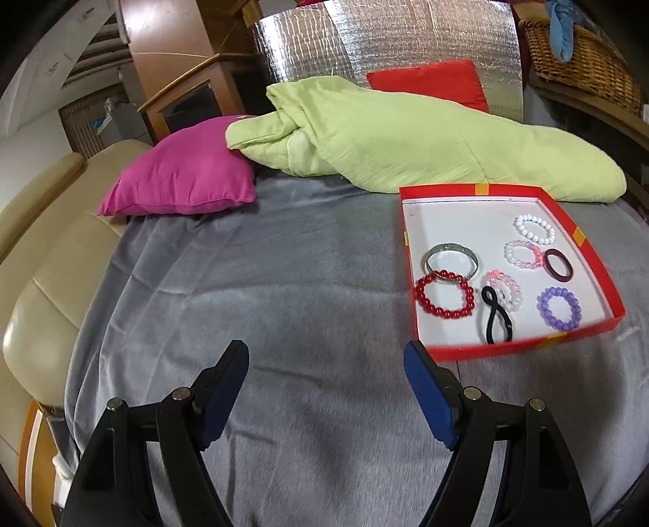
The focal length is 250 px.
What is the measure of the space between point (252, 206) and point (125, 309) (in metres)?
0.347

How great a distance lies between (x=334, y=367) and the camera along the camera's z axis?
22.3 cm

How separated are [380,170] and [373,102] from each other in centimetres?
13.0

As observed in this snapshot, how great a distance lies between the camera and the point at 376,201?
0.405 meters

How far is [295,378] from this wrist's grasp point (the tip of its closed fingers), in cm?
11.3

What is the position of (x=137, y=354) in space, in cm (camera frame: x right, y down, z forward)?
(-29.5, 11.9, 30.1)

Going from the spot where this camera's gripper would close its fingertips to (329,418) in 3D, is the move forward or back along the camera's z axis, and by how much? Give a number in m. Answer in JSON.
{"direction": "forward", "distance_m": 0.058}

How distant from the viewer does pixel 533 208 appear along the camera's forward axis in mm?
290

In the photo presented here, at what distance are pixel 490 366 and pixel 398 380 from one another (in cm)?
8.7

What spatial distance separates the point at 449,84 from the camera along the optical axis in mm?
579

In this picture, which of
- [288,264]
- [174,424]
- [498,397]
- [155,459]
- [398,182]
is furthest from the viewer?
[398,182]

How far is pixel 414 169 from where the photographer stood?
0.367m

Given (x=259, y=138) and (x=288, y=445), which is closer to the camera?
(x=288, y=445)

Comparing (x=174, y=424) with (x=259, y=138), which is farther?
(x=259, y=138)

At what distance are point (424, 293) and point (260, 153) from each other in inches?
15.08

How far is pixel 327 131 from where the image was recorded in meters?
0.358

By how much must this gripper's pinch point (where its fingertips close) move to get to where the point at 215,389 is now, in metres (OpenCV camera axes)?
(-0.038, 0.004, -0.055)

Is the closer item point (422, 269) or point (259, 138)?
point (422, 269)

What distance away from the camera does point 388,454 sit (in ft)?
0.510

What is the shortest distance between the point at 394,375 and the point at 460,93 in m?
0.907

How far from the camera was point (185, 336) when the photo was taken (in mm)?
301

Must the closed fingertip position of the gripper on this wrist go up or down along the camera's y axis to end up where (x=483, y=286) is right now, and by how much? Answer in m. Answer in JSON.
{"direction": "up", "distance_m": 0.026}

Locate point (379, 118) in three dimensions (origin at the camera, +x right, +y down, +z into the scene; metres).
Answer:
(0.090, -0.261, 0.338)

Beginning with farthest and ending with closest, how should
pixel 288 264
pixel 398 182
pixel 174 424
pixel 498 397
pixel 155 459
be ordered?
1. pixel 398 182
2. pixel 288 264
3. pixel 155 459
4. pixel 498 397
5. pixel 174 424

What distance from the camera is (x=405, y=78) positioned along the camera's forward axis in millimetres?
625

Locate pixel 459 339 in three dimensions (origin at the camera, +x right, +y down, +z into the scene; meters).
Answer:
(0.126, 0.057, 0.203)

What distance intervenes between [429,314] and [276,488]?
218 mm
